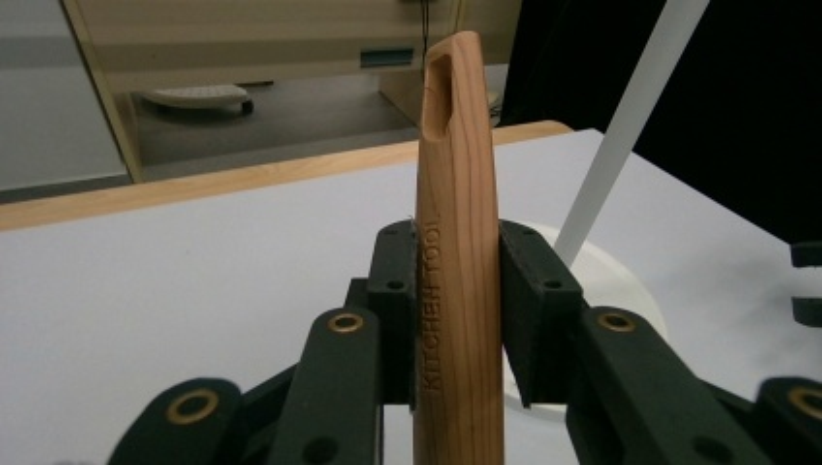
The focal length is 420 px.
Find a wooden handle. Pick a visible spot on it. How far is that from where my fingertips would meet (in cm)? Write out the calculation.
Where the fingertips would meet: pixel (447, 260), depth ≈ 11.4 cm
Wooden handle: pixel (458, 411), depth ≈ 8.8 cm
Ahead = object depth - fingertip depth = 8.8 - 11.4 = -2.6 cm
Right of the fingertips ≈ 0.0 cm
Down from the fingertips ≈ 3.0 cm
Straight-line distance = sqrt(ahead^2 + right^2 + down^2) = sqrt((-2.6)^2 + 0.0^2 + 3.0^2) = 4.0 cm
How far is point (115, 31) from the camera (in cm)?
115.3
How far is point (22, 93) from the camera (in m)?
1.123
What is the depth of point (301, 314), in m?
0.330
